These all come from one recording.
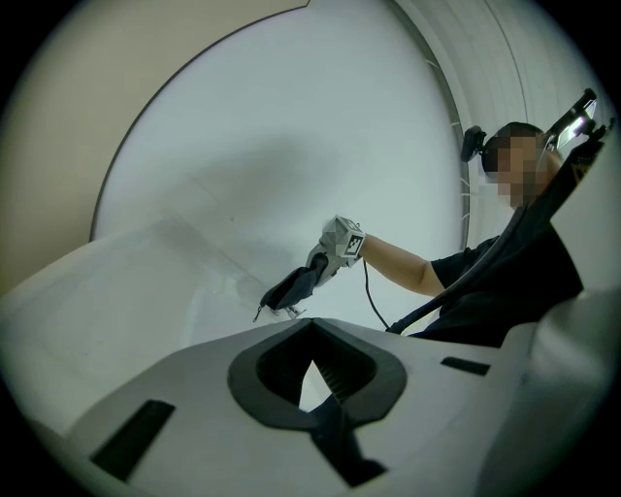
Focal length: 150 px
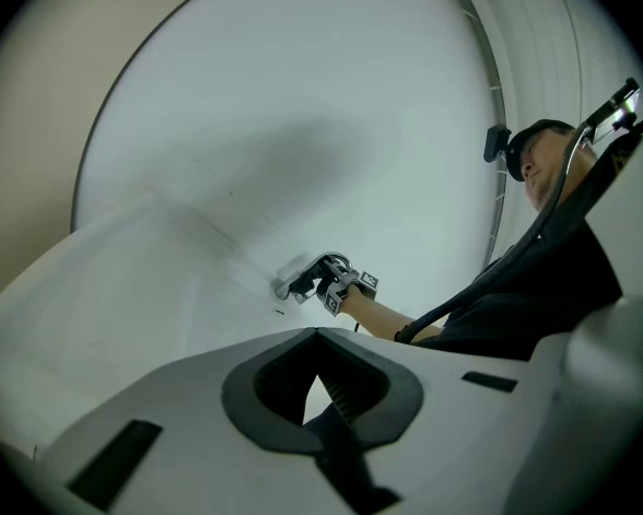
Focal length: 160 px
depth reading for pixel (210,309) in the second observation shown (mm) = 384
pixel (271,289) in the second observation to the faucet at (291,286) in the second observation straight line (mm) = 72
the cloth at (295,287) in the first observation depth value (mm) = 375
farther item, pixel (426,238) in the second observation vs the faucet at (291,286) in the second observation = pixel (426,238) in the second observation
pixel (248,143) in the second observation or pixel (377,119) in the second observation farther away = pixel (377,119) in the second observation
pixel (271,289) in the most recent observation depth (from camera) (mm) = 559
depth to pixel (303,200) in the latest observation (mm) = 502
